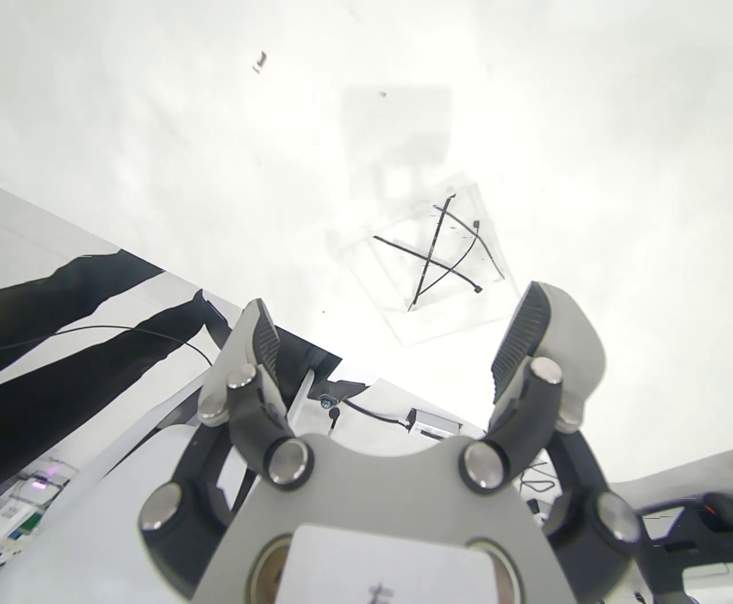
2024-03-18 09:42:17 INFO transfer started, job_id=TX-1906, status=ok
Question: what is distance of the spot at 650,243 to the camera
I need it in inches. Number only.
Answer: 6.6

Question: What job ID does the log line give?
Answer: The job ID in the log line is TX-1906.

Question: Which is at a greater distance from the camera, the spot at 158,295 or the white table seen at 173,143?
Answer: spot at 158,295

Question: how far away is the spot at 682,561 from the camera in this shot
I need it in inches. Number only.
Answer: 50.2

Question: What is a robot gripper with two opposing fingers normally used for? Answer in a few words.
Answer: Grasping and moving objects

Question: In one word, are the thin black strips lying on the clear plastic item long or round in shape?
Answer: Long

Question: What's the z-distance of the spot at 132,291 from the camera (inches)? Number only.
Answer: 50.0

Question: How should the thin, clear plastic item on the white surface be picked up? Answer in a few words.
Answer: Gently pinch it by an edge

